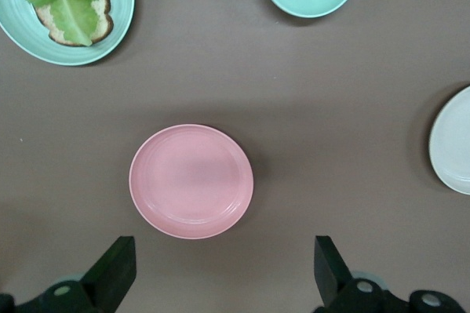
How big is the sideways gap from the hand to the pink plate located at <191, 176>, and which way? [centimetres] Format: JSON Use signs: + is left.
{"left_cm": 8.0}
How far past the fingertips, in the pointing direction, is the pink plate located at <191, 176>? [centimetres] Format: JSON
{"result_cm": 34.1}
